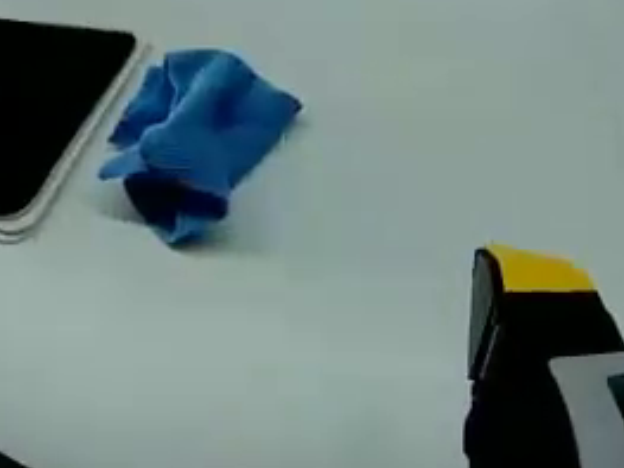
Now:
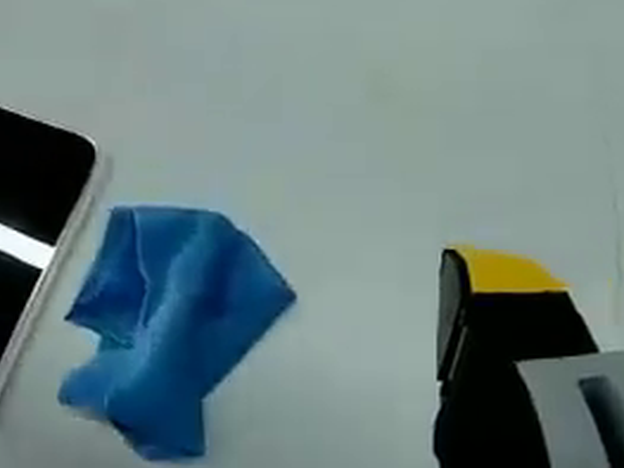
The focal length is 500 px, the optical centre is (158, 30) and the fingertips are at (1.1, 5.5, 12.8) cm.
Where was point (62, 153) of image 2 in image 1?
[106, 49]
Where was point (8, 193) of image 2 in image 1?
[56, 81]
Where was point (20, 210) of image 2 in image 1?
[66, 90]
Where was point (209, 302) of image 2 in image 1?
[230, 110]
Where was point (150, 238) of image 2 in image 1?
[178, 65]
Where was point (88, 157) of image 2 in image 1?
[129, 45]
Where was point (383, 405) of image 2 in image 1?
[398, 206]
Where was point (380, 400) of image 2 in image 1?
[396, 201]
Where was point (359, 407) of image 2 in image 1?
[375, 208]
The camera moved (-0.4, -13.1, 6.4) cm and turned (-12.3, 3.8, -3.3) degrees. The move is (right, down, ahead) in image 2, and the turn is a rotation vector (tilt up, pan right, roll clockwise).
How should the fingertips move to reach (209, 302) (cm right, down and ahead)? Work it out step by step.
Same point in image 1: (230, 110)
Lens distortion: too large to triangulate
Depth ≈ 18.9 cm
Right of the camera ≈ 2.2 cm
Down from the camera ≈ 11.6 cm
Offset = (right, down, depth) − fingertips = (2.2, 11.6, 18.9) − (1.1, 5.5, 12.8) = (1.1, 6.1, 6.1) cm
Is that point where the fingertips would close? no
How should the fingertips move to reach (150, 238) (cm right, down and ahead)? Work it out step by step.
Same point in image 1: (178, 65)
Lens distortion: large, but it has little effect on this depth
Corrected for the turn = (178, 65) rotated by (12.3, -3.8, 3.3) degrees = (146, -43)
Parallax in y = -43 − 238 = -281 px
Pixels from centre = -43 − 30 = -73 px
Depth = (focal length × move down − pixels from centre × move ahead) / parallax = (500 × (-13.1) − (-73) × 6.4) / (-281) = (-6550 − (-467.2)) / (-281) = -6082.8 / (-281) = 21.6 cm
Right of the camera ≈ -0.4 cm
Down from the camera ≈ 9.6 cm
Offset = (right, down, depth) − fingertips = (-0.4, 9.6, 21.6) − (1.1, 5.5, 12.8) = (-1.5, 4.1, 8.8) cm
Is that point where the fingertips would close? no
